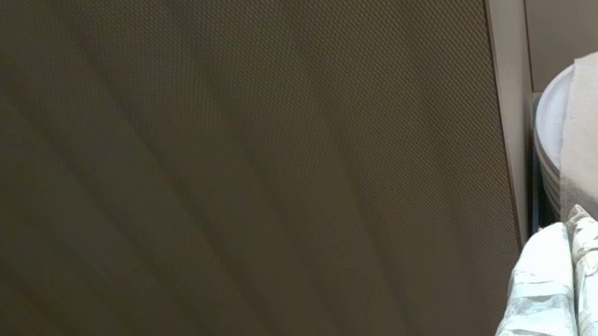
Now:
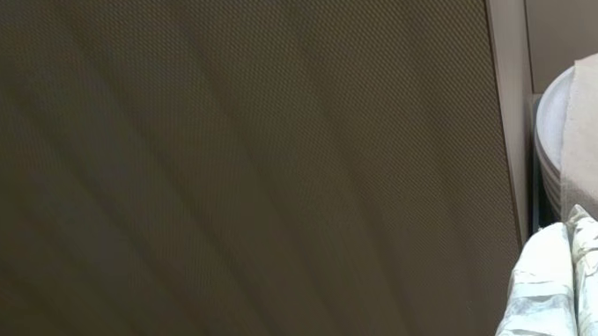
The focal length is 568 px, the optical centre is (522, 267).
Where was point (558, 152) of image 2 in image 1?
[558, 151]
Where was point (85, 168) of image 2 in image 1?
[83, 167]
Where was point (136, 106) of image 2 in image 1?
[134, 105]
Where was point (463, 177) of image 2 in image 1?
[462, 176]
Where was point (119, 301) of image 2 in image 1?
[117, 300]
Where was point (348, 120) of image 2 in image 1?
[346, 119]
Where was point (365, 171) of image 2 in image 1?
[364, 170]
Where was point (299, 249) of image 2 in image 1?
[298, 248]
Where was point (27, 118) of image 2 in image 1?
[24, 117]
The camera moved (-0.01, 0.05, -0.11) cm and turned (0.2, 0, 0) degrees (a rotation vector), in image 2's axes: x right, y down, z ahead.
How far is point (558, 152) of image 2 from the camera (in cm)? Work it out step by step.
Match in image 1: (558, 151)
Lens distortion: small
With the camera's turn undone = (558, 151) rotated by (-0.2, 0, 0) degrees = (558, 153)
Disparity in y = 153 - 152 = 1 px, too small to triangulate
Depth ≈ 38.6 cm
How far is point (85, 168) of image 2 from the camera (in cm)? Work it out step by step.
Match in image 1: (83, 167)
Lens distortion: too large to triangulate
Depth ≈ 26.8 cm
